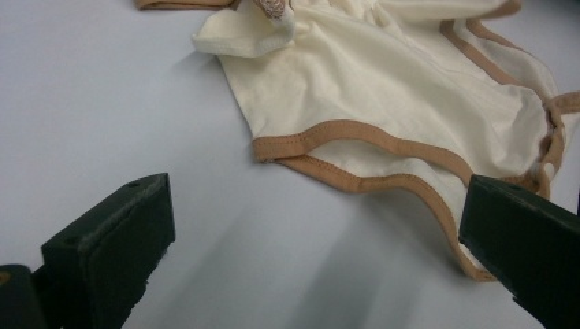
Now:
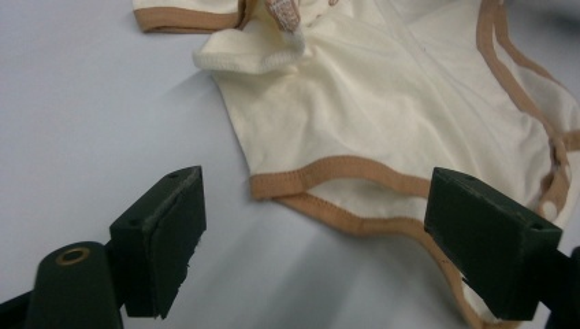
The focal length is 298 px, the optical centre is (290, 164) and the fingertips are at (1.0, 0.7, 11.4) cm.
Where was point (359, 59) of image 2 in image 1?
[354, 31]
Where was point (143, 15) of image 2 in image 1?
out of view
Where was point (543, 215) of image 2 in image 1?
[545, 175]
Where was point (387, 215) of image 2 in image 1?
[385, 174]
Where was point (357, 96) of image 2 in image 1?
[354, 67]
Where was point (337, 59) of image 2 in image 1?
[333, 33]
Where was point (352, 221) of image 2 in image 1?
[351, 180]
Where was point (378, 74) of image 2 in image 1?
[371, 48]
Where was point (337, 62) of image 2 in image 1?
[333, 35]
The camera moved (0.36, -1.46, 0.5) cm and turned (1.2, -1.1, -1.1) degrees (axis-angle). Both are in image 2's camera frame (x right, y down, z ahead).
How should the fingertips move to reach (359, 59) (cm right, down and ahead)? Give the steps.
In image 1: (354, 31)
Lens distortion: small
With the camera's turn undone = (354, 31) rotated by (-1.2, 1.1, 1.1) degrees = (362, 39)
Disparity in y = 39 - 59 = -20 px
Pixels from centre = 39 - 164 = -125 px
Depth = (focal length × move down - pixels from centre × move ahead) / disparity = (298 × (-1.46) - (-125) × 0.5) / (-20) = (-435.08 - (-62.5)) / (-20) = -372.58 / (-20) = 18.6 cm
Right of the camera = (x - centre x) × depth / focal length = (359 - 290) × 18.6 / 298 = 4.3 cm
Down from the camera = (y - centre y) × depth / focal length = (59 - 164) × 18.6 / 298 = -6.6 cm
Offset = (right, down, depth) - fingertips = (4.3, -6.6, 18.6) - (1.0, 0.7, 11.4) = (3.3, -7.3, 7.2) cm
If I closed now, would that point be between the fingertips? no
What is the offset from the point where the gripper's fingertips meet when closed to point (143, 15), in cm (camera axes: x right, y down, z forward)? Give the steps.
In image 1: out of view, so can't triangulate
Depth ≈ 18.3 cm
Right of the camera = (x - centre x) × depth / focal length = (143 - 290) × 18.3 / 298 = -9.0 cm
Down from the camera = (y - centre y) × depth / focal length = (15 - 164) × 18.3 / 298 = -9.2 cm
Offset = (right, down, depth) - fingertips = (-9.0, -9.2, 18.3) - (1.0, 0.7, 11.4) = (-10.0, -9.9, 6.9) cm
If I closed now, would that point be between the fingertips? no
